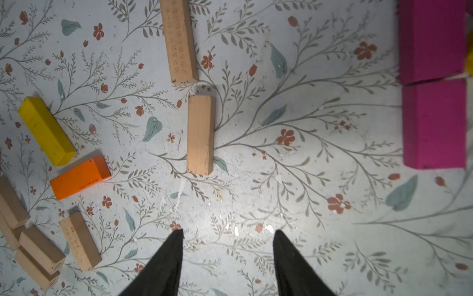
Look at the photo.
1. left or right of the jaws: the stamped block @ (179, 40)
Return JSON.
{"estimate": "left"}
2. Which way and how far, on each of its three axes, should the hand travel to reach the plain block @ (200, 134) in meters? Return JSON. Positive means right and down and forward.
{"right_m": -0.030, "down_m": -0.022, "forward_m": 0.092}
3. How much more forward travel do the fingers need to be level with the stamped block @ (179, 40) in meters? Return JSON.
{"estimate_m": 0.123}
4. In the picture from the camera on the wrist, what's the up/down difference between the stamped block @ (179, 40) and the gripper's direction line in meters? Return JSON. Count down as positive.
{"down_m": -0.100}
